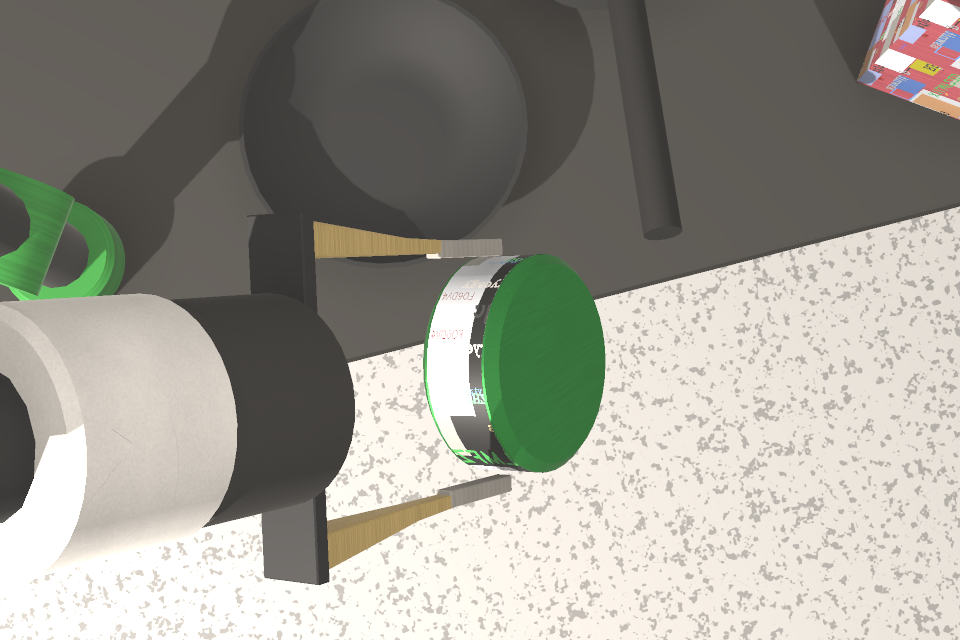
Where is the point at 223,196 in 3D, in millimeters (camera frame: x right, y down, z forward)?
(-164, -79, 921)

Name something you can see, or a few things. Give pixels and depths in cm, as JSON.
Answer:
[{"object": "can", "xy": [514, 363], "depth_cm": 53.5}]

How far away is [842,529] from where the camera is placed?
64.32 inches

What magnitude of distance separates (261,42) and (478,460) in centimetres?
46.6

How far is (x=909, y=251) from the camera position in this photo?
166.8cm

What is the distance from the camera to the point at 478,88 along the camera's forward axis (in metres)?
0.915

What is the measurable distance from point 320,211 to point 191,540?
0.822 metres

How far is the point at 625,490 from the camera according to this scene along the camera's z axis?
5.374ft

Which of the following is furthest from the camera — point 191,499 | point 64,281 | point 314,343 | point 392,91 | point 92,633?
point 92,633

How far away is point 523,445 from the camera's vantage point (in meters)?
0.540

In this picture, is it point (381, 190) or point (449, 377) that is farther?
point (381, 190)

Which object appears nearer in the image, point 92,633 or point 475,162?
point 475,162

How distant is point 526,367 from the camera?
1.778ft

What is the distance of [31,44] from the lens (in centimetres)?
93.2

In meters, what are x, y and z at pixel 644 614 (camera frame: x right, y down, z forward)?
(0.185, 0.332, 1.623)

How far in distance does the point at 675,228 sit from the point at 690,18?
0.201 metres

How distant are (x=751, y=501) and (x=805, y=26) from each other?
0.813 meters

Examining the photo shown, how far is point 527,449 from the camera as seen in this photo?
0.542 m
